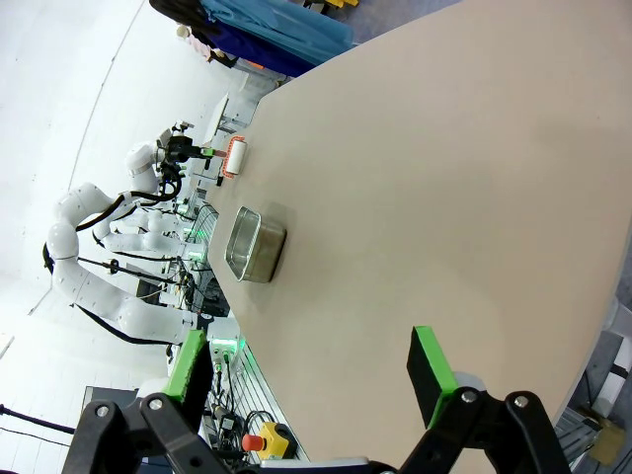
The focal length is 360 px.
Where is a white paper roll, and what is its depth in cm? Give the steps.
Pixel: (238, 150)
Edges: (232, 172), (240, 141)
Apparent size = sqrt((240 - 232)^2 + (172 - 141)^2) = 32 px
Actual size: about 10.0 cm
Distance = focal length * actual size / apparent size = 360 * 10.0 / 32 = 112.5 cm
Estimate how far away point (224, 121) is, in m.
4.535
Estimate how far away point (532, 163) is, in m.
0.243
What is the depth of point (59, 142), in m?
3.849
